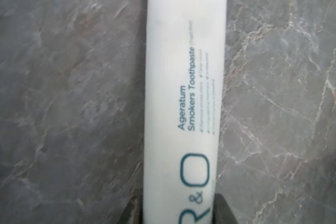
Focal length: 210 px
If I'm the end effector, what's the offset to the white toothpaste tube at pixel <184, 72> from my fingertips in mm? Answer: 5 mm to the right; 54 mm up; 24 mm forward
